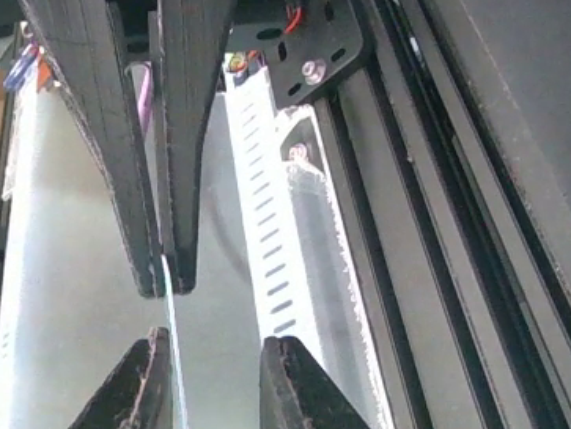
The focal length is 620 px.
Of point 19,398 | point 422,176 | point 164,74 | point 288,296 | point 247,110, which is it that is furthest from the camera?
point 19,398

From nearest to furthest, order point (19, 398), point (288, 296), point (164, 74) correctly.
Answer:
point (164, 74) → point (288, 296) → point (19, 398)

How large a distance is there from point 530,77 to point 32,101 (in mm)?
655

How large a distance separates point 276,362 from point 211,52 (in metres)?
0.070

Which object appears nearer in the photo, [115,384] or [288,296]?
[115,384]

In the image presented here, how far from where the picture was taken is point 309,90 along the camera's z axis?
1.188ft

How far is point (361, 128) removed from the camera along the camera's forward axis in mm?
340

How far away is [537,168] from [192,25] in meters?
0.188

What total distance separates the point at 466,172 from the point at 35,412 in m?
0.418

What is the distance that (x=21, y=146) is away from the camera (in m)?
0.744

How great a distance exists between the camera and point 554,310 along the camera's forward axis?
0.822 ft

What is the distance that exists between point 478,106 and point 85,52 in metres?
0.220

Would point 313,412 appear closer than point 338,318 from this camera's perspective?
Yes

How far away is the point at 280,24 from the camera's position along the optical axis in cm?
18.0

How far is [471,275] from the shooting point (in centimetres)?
27.1

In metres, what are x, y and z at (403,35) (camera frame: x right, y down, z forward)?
(0.064, -0.099, 0.342)

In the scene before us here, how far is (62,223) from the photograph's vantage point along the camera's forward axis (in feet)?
1.928

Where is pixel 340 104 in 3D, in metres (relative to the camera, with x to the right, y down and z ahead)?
(0.031, -0.064, 0.357)

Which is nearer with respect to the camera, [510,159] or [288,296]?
[510,159]

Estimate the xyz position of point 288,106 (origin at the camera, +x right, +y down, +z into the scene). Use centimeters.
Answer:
(0.2, -6.6, 37.3)

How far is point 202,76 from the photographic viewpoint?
0.420 ft

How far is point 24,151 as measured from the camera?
0.728 meters

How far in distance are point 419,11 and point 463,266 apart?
145 millimetres
